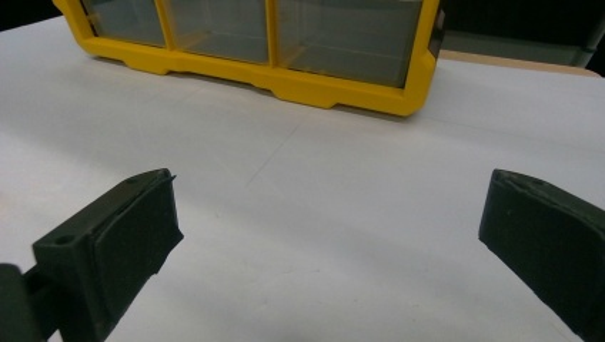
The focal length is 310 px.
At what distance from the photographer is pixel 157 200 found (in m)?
0.08

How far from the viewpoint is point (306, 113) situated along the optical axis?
26.9cm

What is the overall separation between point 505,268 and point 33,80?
1.474ft

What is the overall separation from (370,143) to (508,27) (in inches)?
43.05

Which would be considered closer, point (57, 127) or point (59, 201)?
point (59, 201)

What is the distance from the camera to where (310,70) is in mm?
269

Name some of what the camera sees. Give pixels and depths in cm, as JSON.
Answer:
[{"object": "cabinet", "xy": [286, 49], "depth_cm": 26.8}]

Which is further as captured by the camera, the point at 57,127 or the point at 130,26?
the point at 130,26

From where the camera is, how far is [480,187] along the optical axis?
19.5 cm

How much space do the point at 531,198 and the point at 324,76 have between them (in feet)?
0.70

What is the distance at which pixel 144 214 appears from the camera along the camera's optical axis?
7.3 cm

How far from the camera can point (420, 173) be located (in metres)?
0.21

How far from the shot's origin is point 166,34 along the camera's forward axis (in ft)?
1.01

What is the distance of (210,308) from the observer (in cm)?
13.9

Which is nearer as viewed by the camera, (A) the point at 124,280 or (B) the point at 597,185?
(A) the point at 124,280

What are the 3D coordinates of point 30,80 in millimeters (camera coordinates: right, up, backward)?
(-289, 98, -328)

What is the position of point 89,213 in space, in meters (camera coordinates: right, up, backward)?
(-0.045, -0.009, -0.065)

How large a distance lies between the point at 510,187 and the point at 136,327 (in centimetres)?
15.0
